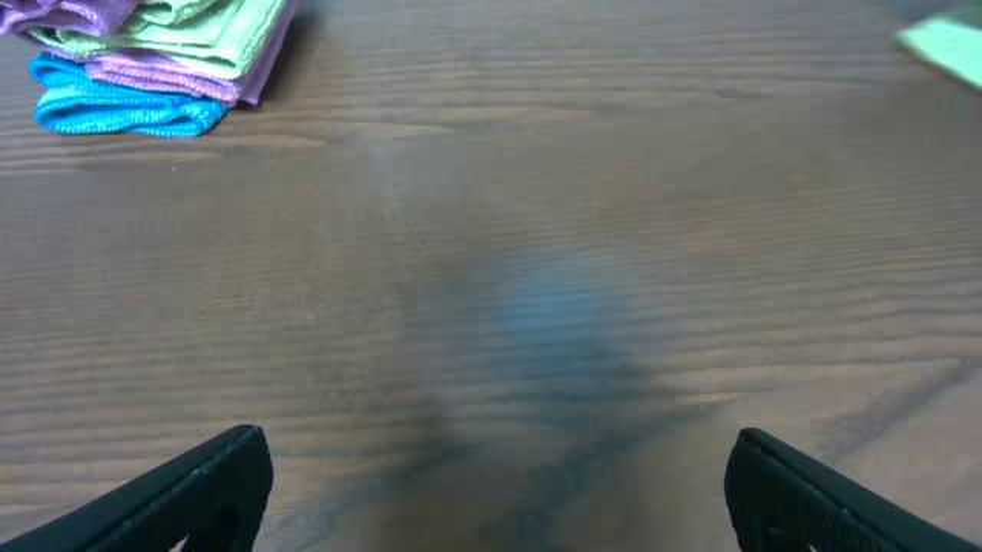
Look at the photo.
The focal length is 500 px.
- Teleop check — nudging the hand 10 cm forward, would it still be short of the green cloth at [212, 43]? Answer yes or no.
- Yes
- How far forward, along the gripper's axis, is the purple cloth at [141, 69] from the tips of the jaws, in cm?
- 20.7 cm
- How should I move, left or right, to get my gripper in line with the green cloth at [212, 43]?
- Left
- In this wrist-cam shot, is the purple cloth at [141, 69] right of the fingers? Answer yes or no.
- No
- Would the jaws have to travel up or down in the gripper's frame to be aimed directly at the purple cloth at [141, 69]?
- Up
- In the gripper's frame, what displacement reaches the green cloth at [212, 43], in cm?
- 14.6 cm left, 6.9 cm up, 21.2 cm forward
